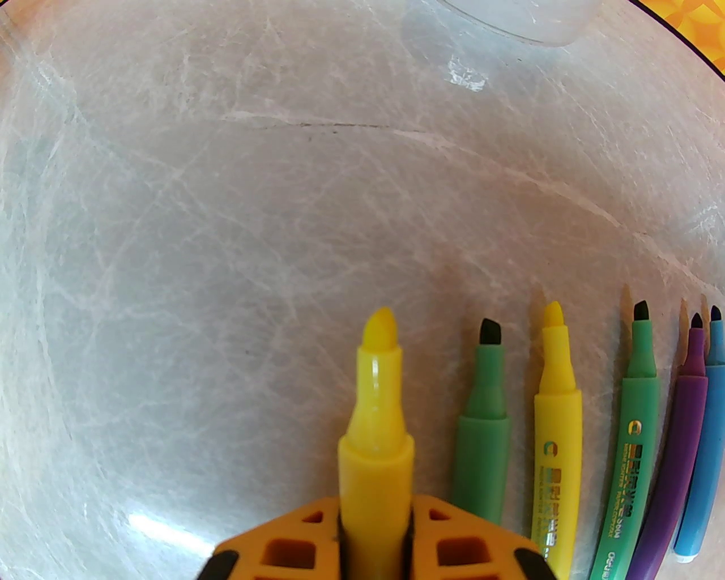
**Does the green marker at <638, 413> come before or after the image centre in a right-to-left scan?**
before

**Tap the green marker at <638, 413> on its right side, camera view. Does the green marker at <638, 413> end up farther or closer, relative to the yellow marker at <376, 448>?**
closer

